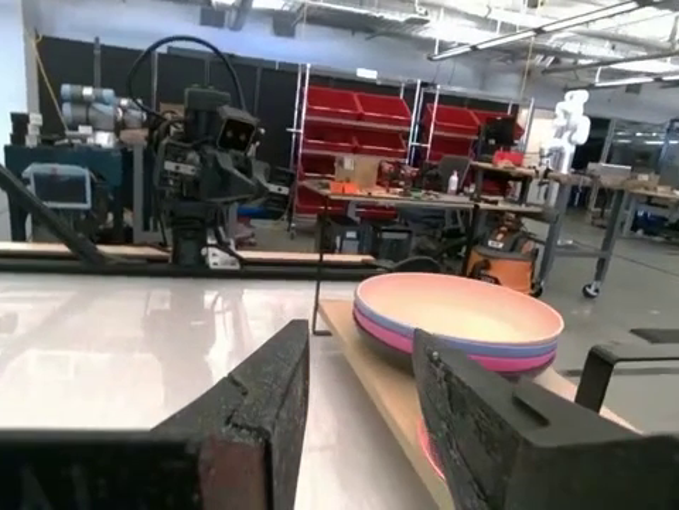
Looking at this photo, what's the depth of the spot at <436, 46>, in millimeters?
4730 millimeters

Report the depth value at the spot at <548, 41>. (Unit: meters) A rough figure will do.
4.79 meters

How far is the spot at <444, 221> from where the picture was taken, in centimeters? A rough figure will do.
364 centimeters

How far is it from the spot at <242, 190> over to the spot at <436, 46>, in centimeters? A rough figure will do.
481 centimeters

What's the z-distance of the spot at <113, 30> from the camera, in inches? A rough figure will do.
151 inches

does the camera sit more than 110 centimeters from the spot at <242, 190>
No

